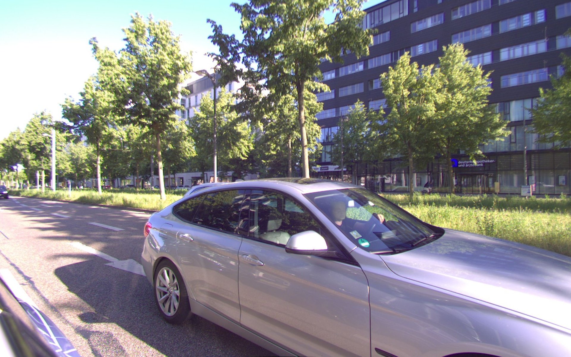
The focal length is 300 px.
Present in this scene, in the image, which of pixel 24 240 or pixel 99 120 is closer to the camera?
pixel 24 240

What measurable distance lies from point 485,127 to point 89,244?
30182mm

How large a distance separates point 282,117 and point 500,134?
20.0 meters

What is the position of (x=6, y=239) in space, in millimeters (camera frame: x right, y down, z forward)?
(-7754, 1693, 8363)

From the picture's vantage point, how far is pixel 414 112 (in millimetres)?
17413

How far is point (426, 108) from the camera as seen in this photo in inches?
751

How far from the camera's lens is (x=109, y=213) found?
1546cm

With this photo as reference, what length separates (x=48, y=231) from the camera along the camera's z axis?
9.56m

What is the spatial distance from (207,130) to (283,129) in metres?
9.48

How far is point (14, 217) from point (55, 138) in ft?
77.9

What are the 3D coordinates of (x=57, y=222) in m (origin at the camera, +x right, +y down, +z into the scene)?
(-9.14, 1.77, 12.15)

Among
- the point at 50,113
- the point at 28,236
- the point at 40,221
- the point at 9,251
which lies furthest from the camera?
the point at 50,113

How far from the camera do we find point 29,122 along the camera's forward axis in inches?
1391

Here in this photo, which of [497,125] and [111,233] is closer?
[111,233]

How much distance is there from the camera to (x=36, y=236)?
8.80 meters

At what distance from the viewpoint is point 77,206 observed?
2138 cm

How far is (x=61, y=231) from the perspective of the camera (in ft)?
31.3

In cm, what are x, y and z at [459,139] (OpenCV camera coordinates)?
(1536, -319, 2554)

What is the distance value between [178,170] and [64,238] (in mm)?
53454

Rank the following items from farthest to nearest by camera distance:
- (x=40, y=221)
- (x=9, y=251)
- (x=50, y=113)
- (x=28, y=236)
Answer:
(x=50, y=113) → (x=40, y=221) → (x=28, y=236) → (x=9, y=251)

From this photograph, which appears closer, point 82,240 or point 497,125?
point 82,240

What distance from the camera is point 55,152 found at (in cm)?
3521

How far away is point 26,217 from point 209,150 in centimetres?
1798
